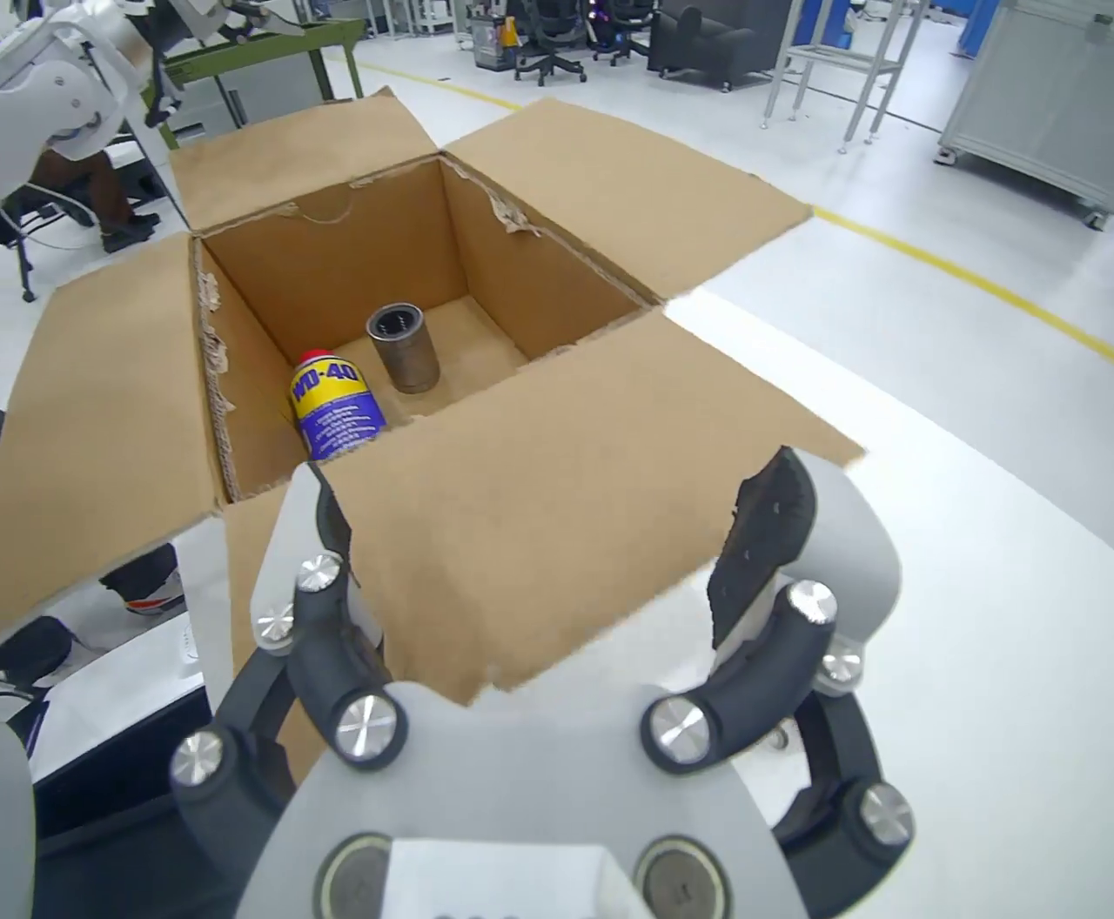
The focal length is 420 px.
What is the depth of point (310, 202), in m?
0.360
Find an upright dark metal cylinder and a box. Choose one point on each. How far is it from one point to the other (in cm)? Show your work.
Upright dark metal cylinder: at (403, 345), depth: about 36.9 cm
Box: at (350, 252), depth: about 40.5 cm
Gap across the image: about 12.1 cm
Depth gap = 40.5 - 36.9 = 3.6 cm
Straight-line distance = sqrt(gap across the image^2 + depth gap^2) = sqrt(12.1^2 + 3.6^2) = 12.6 cm
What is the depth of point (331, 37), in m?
1.300
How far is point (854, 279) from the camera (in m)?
1.472
